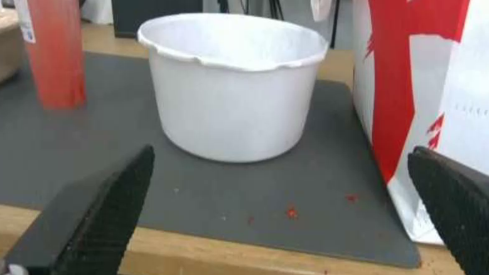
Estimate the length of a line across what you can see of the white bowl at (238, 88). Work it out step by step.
Real size: about 17.4 cm
Edge pixels: (152, 79), (310, 96)
Size in the image = sqrt((310 - 152)^2 + (96 - 79)^2) = 159 px
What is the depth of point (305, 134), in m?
0.414
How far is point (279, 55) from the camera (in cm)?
46.6
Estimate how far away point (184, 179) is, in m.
0.315
